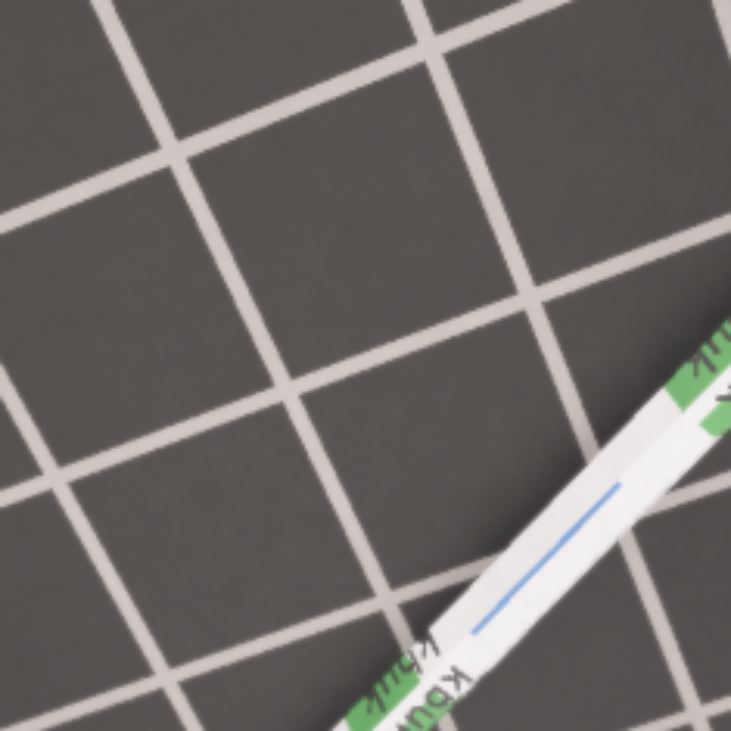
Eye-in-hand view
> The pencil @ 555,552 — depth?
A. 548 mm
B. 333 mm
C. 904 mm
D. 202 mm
D. 202 mm
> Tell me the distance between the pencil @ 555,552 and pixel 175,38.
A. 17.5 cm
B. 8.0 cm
B. 8.0 cm
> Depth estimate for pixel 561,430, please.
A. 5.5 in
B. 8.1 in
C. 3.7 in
B. 8.1 in
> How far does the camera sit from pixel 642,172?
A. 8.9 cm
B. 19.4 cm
B. 19.4 cm
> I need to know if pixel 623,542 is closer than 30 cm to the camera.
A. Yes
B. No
A. Yes
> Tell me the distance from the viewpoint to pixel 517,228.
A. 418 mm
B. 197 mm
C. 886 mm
B. 197 mm
